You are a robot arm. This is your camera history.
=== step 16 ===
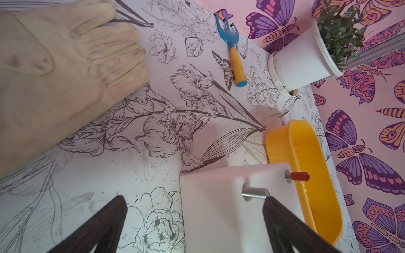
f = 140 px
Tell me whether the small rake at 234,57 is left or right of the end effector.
My answer: right.
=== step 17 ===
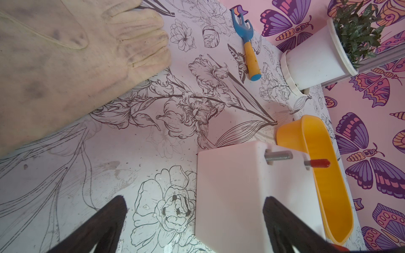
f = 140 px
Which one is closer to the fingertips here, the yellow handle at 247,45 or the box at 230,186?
The box sits closer.
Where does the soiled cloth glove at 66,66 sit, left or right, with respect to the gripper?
The answer is left.
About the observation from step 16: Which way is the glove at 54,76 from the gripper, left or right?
My answer: left.
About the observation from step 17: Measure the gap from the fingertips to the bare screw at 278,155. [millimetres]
Around 85 millimeters to the bare screw at 278,155.
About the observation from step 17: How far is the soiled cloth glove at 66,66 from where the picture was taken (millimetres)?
Around 156 millimeters.
